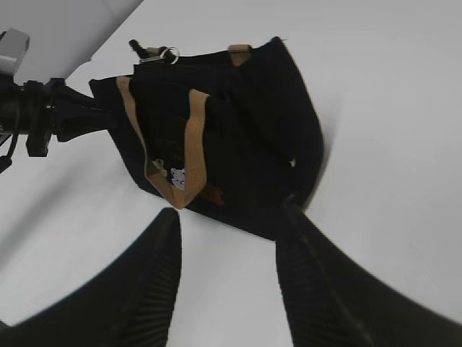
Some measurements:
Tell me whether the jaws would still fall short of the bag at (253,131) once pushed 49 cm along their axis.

nope

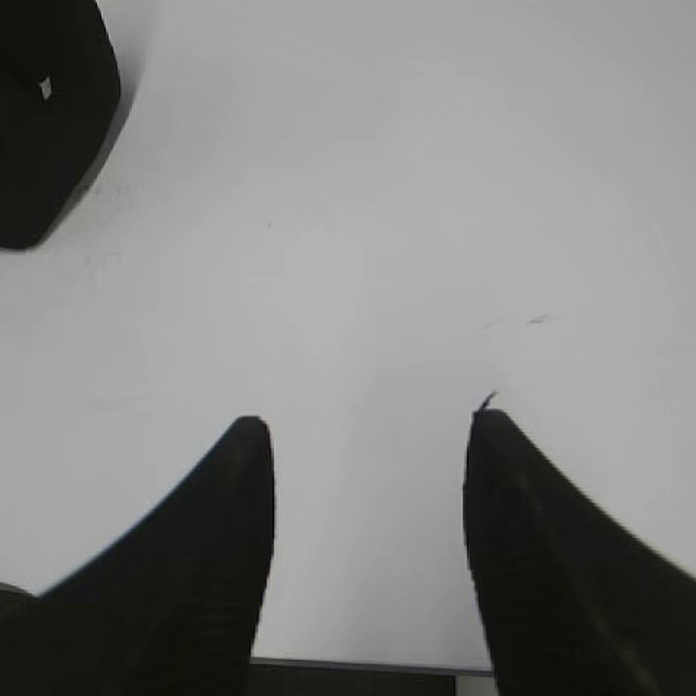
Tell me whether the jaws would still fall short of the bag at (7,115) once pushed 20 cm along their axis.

yep

